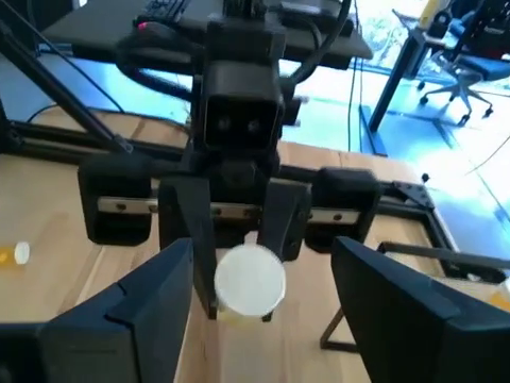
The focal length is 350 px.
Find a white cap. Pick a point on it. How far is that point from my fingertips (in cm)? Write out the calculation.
Where the fingertips would meet: pixel (268, 251), depth ≈ 10.9 cm
White cap: pixel (251, 270), depth ≈ 14.2 cm
Forward = object depth - fingertip depth = 14.2 - 10.9 = 3.3 cm
Right of the fingertips ≈ -0.4 cm
Down from the fingertips ≈ 1.4 cm
Distance = sqrt(forward^2 + right^2 + down^2) = sqrt(3.3^2 + (-0.4)^2 + 1.4^2) = 3.6 cm
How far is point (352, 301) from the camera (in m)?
0.091
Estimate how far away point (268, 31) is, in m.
0.227
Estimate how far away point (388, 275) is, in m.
0.077
